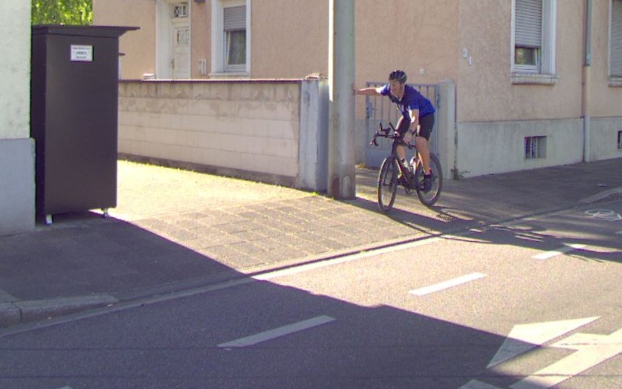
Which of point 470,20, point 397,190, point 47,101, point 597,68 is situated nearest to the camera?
point 47,101

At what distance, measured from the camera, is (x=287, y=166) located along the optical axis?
10.4 meters

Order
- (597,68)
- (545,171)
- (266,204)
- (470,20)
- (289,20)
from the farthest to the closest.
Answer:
1. (597,68)
2. (289,20)
3. (545,171)
4. (470,20)
5. (266,204)

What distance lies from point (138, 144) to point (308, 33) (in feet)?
13.4

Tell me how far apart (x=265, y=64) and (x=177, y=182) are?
581 centimetres

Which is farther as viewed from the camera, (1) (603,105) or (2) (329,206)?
(1) (603,105)

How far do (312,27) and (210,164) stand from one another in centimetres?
429

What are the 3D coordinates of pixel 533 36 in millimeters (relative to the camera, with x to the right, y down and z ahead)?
(4186, -2919, 14430)

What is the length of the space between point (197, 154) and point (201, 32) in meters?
5.85

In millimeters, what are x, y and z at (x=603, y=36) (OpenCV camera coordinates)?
(6110, -3250, 16197)

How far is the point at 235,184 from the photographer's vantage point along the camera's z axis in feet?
33.2

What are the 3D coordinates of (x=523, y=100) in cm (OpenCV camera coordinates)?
(383, -167, 1398)

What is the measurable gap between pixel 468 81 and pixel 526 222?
3.97m

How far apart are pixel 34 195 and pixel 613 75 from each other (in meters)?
13.6

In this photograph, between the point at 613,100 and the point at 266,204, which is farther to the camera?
the point at 613,100

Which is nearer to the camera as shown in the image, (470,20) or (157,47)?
(470,20)

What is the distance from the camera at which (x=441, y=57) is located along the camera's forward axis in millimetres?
12609

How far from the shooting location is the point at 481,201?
34.0 feet

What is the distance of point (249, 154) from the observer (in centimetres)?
1095

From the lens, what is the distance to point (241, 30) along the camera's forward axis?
1657cm

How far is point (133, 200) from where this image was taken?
8.81 m

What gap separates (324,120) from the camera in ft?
32.8

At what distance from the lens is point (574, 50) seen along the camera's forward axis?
602 inches
